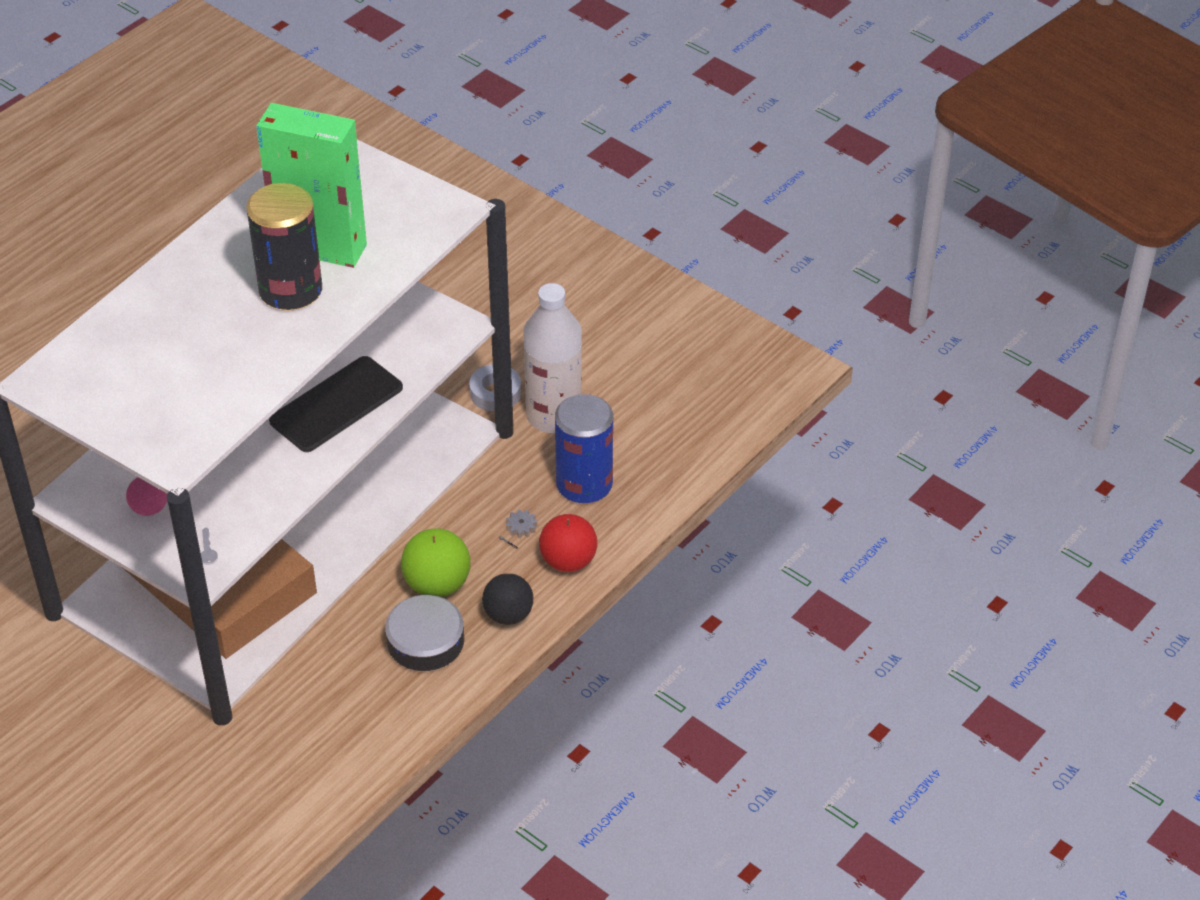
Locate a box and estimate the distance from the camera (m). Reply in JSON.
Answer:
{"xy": [320, 171], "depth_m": 2.316}

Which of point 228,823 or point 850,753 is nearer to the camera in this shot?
point 228,823

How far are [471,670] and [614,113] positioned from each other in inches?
74.80

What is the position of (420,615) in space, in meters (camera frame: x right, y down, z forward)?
(-0.195, 0.180, 2.505)

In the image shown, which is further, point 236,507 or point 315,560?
point 315,560

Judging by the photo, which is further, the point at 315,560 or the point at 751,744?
the point at 751,744

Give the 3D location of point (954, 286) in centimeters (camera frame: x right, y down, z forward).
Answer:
(59.8, -27.6, 388.2)

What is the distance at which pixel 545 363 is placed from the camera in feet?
8.693

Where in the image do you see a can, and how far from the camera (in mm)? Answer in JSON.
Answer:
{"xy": [584, 448], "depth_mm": 2585}

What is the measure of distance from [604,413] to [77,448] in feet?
2.088

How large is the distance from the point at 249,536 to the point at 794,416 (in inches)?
28.08

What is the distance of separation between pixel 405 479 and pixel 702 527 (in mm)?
930

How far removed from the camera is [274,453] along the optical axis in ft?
8.089

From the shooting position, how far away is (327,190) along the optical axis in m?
2.332

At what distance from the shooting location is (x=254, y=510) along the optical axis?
7.910 ft

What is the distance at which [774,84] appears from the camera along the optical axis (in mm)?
4246

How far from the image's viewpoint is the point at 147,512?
2.384 m

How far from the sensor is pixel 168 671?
248.8 centimetres

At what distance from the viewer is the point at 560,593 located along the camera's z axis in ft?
8.434
